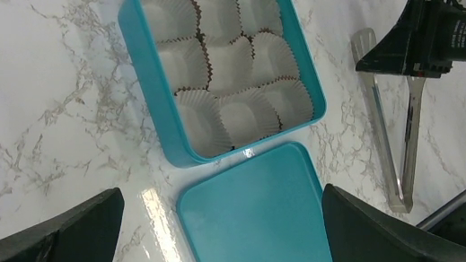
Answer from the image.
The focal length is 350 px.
Of the marble @ (42, 126) or the teal lid @ (251, 220), which would a left-moving sweep hit last?
=> The marble
Moving a pointer rightward across the image, is the marble @ (42, 126) reached after the teal lid @ (251, 220)?
=> No
